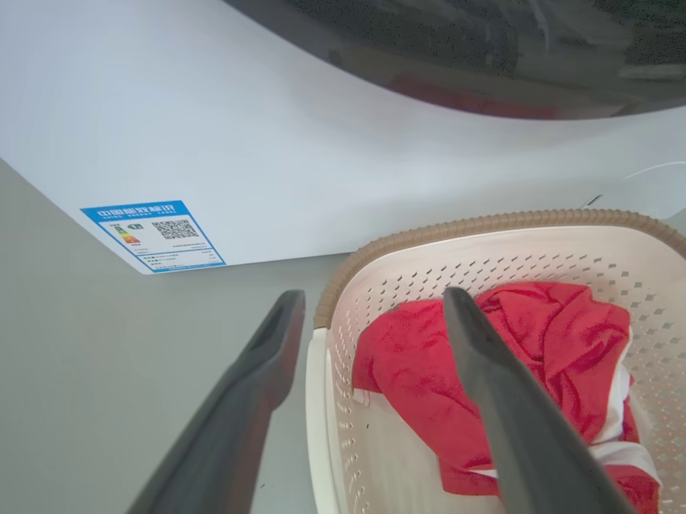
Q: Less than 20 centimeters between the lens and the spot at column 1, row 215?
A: Nope
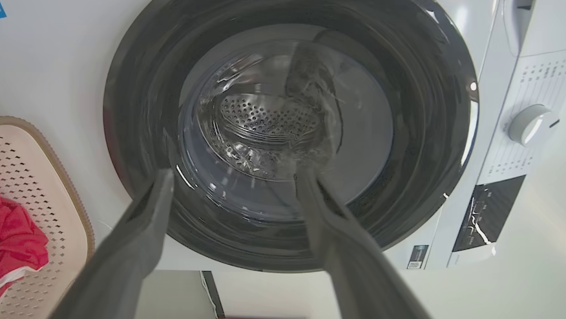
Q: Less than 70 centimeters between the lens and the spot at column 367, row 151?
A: Yep
